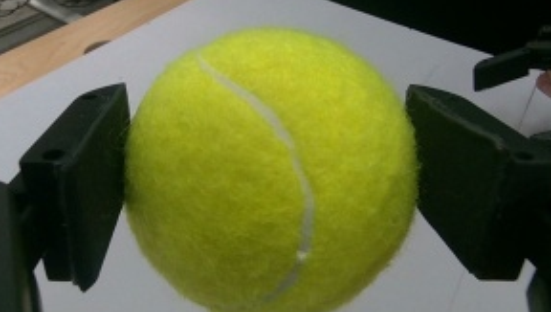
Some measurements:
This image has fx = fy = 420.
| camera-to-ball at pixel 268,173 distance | 80 millimeters. |
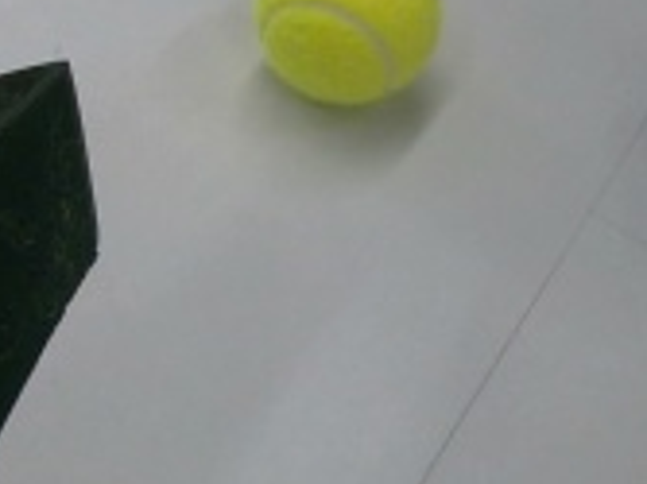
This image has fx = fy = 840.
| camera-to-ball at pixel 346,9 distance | 268 millimeters. |
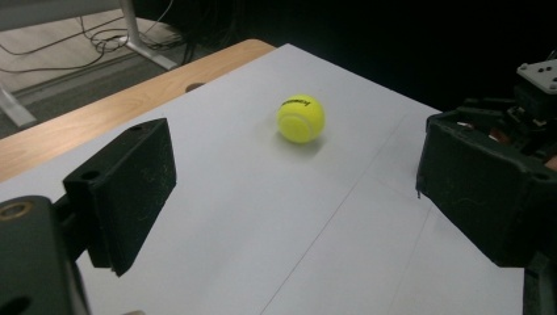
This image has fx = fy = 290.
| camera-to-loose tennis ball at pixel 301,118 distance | 368 millimeters. |
